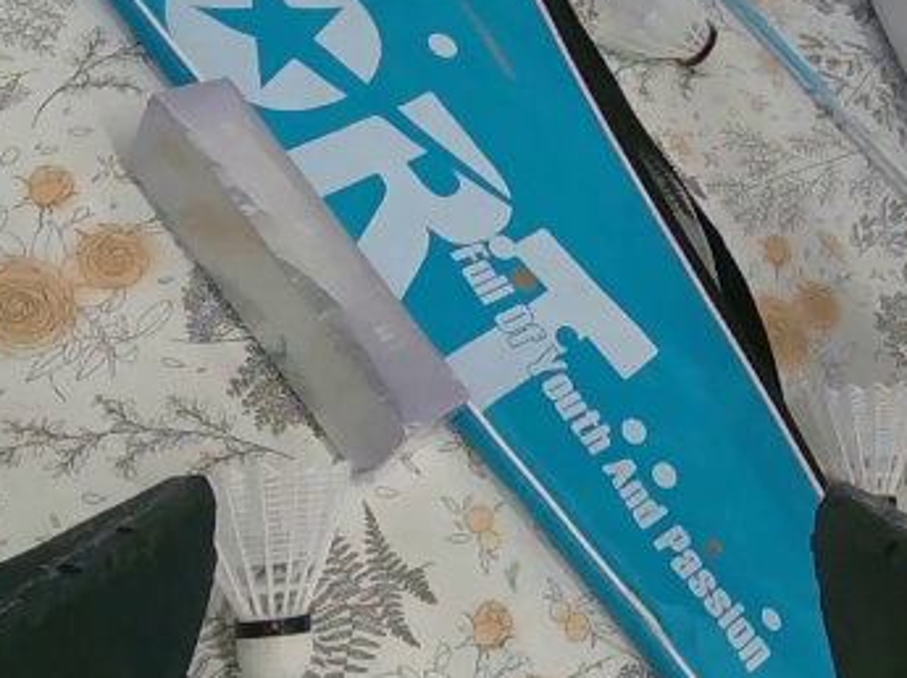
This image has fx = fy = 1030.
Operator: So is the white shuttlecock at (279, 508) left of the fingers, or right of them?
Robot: Left
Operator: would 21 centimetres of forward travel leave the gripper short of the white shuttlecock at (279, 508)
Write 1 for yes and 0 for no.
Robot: 0
